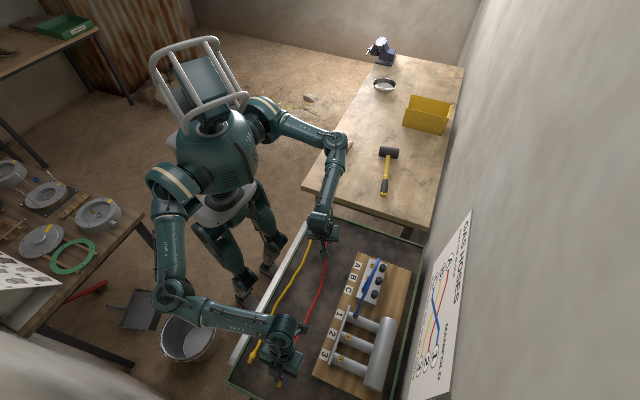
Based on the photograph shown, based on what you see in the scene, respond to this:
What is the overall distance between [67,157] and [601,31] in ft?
11.862

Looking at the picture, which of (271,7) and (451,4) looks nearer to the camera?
(451,4)

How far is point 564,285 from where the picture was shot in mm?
314

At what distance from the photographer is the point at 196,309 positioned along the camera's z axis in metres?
0.739

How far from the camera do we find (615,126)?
31.8cm

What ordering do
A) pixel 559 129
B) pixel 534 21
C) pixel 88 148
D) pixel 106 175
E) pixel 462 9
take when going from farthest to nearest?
pixel 462 9, pixel 88 148, pixel 106 175, pixel 534 21, pixel 559 129

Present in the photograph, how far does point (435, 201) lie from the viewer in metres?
1.476

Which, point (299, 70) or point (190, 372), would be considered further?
point (299, 70)

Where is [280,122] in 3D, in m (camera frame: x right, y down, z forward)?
(-0.145, -0.284, 1.101)

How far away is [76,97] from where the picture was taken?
334.2 centimetres

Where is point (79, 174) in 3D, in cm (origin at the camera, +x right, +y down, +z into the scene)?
(-212.4, -22.5, 265.6)

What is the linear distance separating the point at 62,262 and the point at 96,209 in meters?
0.261

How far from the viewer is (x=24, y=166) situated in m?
1.582

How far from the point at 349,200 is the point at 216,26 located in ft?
14.278

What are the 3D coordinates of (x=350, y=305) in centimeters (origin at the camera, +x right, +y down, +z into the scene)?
(10.2, 35.3, 100.6)

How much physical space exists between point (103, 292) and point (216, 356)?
0.914 m

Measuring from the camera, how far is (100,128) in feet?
10.002

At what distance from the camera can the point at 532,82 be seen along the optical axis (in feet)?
2.072

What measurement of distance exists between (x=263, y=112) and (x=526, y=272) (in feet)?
2.997

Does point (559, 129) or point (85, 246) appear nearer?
point (559, 129)

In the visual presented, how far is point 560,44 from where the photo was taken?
21.56 inches

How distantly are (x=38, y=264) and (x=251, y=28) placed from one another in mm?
4071

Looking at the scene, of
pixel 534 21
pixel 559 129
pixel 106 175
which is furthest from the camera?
pixel 106 175
